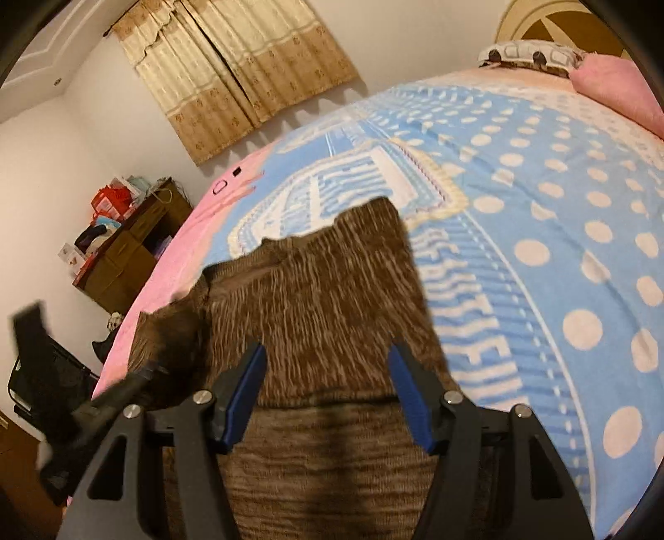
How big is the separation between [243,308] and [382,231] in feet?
0.512

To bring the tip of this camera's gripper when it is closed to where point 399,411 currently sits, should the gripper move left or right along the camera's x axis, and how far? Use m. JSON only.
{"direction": "right", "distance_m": 0.039}

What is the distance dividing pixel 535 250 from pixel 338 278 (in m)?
0.161

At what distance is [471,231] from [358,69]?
207.0 cm

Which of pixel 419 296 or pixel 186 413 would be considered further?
pixel 419 296

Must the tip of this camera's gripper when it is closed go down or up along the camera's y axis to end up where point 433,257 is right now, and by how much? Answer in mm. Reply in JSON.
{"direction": "up", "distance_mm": 57}

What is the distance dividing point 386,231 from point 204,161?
2.220 metres

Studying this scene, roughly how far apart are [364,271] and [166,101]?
235.9 centimetres

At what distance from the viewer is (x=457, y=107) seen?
1.274 feet

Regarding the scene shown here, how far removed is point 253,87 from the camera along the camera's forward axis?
1.452 meters

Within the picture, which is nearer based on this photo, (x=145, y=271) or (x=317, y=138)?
(x=317, y=138)

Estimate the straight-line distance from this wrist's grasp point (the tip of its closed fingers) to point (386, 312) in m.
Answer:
0.054

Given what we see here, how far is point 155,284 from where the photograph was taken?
1.579ft

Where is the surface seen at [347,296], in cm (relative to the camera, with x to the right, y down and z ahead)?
(1.8, 1.0, 18.8)

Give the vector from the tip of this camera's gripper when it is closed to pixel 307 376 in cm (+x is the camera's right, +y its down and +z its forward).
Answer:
(-1.2, 2.5, 3.0)

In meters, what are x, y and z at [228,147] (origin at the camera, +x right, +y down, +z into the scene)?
(-0.822, -1.173, 1.851)

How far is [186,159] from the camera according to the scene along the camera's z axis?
185.0 cm

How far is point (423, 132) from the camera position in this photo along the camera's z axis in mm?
358

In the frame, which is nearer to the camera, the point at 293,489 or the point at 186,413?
the point at 186,413

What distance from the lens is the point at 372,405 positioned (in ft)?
0.417

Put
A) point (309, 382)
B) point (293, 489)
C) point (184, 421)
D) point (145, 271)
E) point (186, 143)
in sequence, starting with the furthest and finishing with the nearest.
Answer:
1. point (186, 143)
2. point (145, 271)
3. point (309, 382)
4. point (293, 489)
5. point (184, 421)

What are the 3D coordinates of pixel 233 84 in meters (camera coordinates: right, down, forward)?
(-0.695, -1.521, 1.406)

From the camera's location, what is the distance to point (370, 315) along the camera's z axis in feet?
0.548

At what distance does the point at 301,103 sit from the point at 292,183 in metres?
1.734

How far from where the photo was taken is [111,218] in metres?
1.509

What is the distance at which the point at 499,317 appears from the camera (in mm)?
128

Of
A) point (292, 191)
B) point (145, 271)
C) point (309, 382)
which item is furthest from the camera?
point (145, 271)
